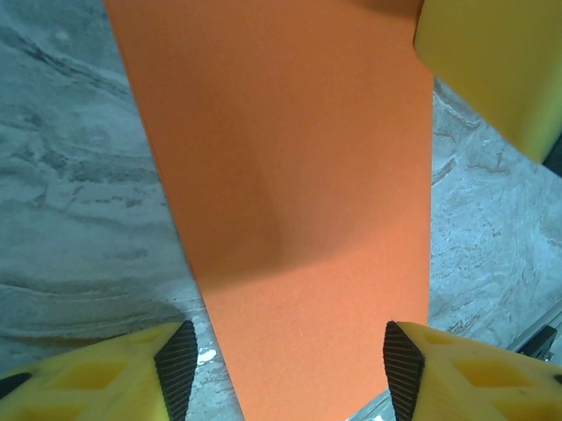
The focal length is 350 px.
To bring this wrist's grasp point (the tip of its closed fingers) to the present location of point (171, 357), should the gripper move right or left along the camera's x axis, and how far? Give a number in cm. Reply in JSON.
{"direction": "left", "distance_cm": 2.7}

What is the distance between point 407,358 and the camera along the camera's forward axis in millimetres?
77

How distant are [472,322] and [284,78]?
0.738ft

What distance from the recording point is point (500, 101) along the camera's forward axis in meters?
0.062

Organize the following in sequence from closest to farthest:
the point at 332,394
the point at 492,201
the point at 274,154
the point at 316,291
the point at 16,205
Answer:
the point at 16,205, the point at 274,154, the point at 316,291, the point at 332,394, the point at 492,201

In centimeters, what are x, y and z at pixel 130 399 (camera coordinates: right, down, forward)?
(-2.6, 3.2, 5.8)

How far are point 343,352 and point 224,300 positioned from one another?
7.2cm

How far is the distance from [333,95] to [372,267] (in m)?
0.071

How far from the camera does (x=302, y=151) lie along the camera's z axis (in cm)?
9.5

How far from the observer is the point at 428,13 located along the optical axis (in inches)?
2.83

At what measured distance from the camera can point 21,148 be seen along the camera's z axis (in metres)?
0.059

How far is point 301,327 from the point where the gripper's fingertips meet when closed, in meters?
0.031

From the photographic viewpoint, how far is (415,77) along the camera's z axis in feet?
0.366

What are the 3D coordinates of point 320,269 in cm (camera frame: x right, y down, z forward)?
(1.2, 2.0, 11.8)

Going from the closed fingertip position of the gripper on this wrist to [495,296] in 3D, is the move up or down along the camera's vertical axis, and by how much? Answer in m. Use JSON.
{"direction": "down", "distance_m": 0.026}

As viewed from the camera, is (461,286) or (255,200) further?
(461,286)

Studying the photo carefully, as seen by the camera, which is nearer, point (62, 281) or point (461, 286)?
point (62, 281)

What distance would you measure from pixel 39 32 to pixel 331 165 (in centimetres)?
7.4

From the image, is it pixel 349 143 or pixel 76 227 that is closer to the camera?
pixel 76 227

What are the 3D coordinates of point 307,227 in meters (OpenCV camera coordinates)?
(0.007, 0.005, 0.107)

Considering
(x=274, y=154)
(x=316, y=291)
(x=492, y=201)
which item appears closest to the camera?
(x=274, y=154)

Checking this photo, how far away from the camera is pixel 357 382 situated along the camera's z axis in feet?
0.536

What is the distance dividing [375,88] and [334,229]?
0.046m

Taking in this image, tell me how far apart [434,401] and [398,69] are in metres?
0.090

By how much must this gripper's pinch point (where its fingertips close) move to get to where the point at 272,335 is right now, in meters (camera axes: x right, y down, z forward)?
(-0.006, 0.007, 0.023)

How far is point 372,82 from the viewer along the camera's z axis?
3.99 inches

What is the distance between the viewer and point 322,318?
128mm
